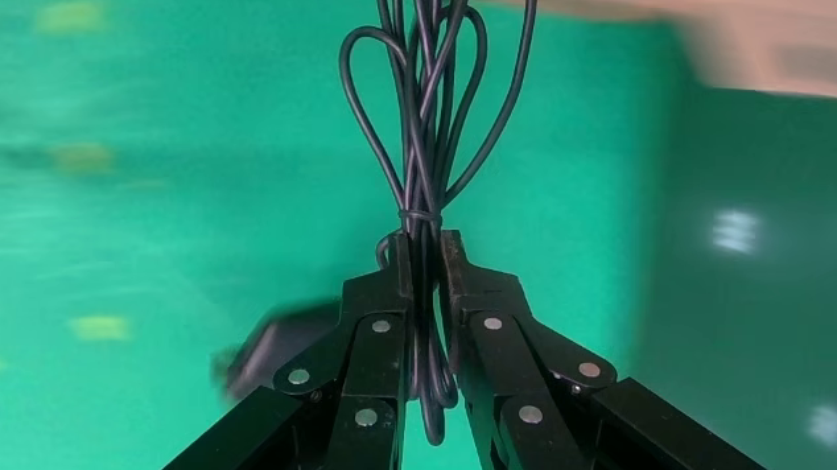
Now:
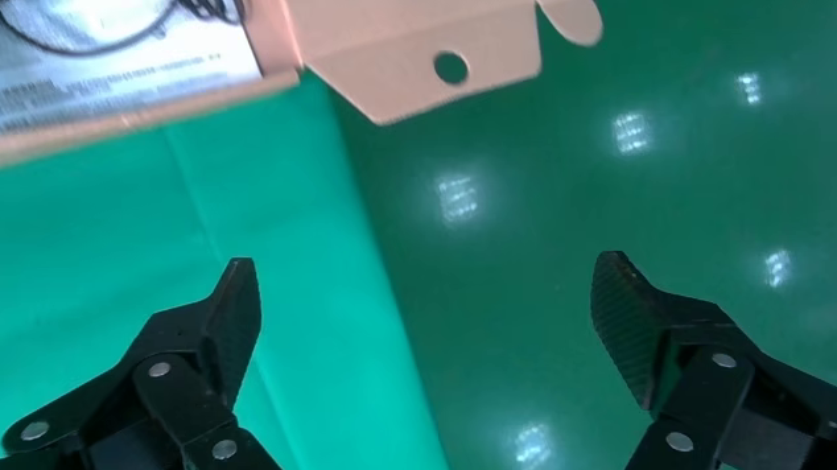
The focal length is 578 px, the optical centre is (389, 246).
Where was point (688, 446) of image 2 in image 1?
on the gripper
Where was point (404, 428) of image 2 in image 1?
hidden
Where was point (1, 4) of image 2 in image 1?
out of view
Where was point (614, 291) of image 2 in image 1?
on the gripper
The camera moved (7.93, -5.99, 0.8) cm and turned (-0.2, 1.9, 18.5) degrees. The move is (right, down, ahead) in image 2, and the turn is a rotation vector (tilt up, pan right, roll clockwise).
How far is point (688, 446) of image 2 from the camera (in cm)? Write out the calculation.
Same point in image 1: it moves with the camera, so can't triangulate
Estimated depth ≈ 8.2 cm
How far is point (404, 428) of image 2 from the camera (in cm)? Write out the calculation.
Same point in image 1: hidden, so can't triangulate
Estimated depth ≈ 40.9 cm
